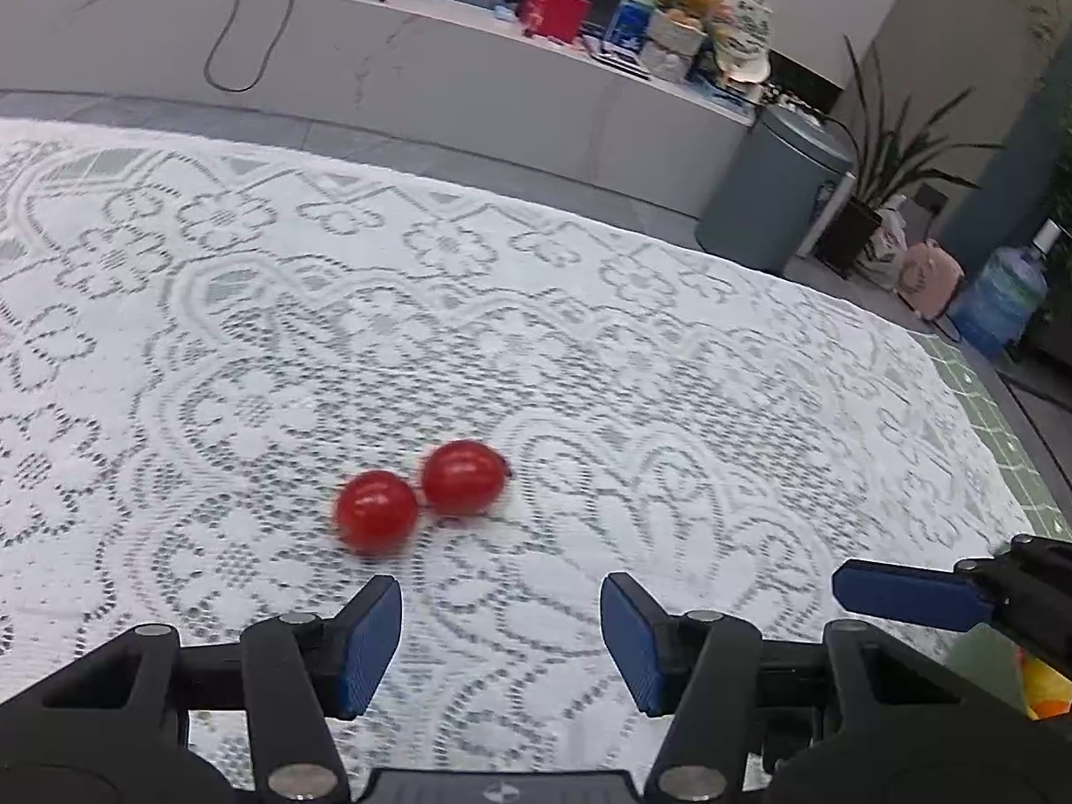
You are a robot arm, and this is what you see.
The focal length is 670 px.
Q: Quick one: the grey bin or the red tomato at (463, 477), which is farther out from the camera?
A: the grey bin
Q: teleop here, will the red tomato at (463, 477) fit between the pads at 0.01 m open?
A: no
